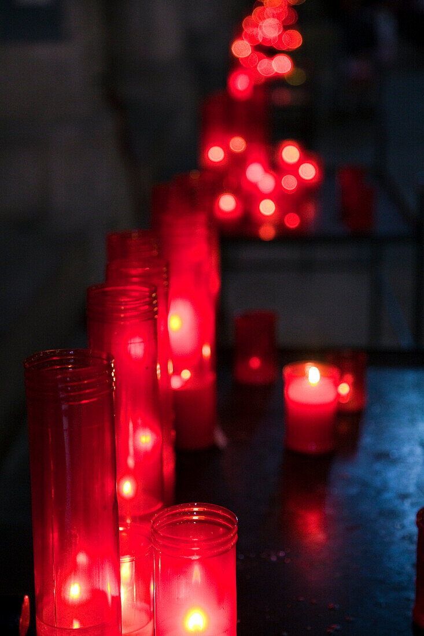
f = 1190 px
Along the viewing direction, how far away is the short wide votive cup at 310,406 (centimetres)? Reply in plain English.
In this image, the depth of the short wide votive cup at 310,406 is roughly 112.4 cm.
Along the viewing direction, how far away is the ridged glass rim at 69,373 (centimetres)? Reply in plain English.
In this image, the depth of the ridged glass rim at 69,373 is roughly 73.2 cm.
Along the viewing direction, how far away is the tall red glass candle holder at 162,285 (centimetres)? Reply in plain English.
In this image, the depth of the tall red glass candle holder at 162,285 is roughly 96.1 cm.
